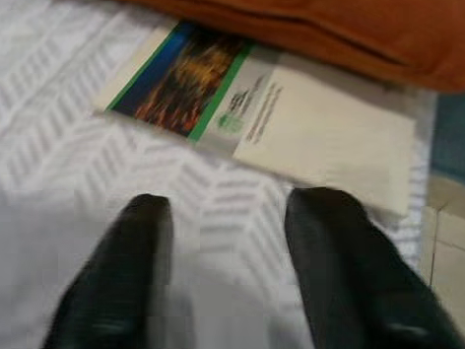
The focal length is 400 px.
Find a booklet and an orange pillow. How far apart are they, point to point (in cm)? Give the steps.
Booklet: at (297, 117), depth ≈ 36.6 cm
Orange pillow: at (391, 9), depth ≈ 33.2 cm
Offset across the image ≈ 11.3 cm
Depth offset = 36.6 - 33.2 = 3.4 cm
Total distance = √(offset across the image² + depth offset²) = √(11.3² + 3.4²) = 11.8 cm
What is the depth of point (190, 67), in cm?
39.9
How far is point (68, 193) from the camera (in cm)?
31.2
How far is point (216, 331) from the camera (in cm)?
25.8
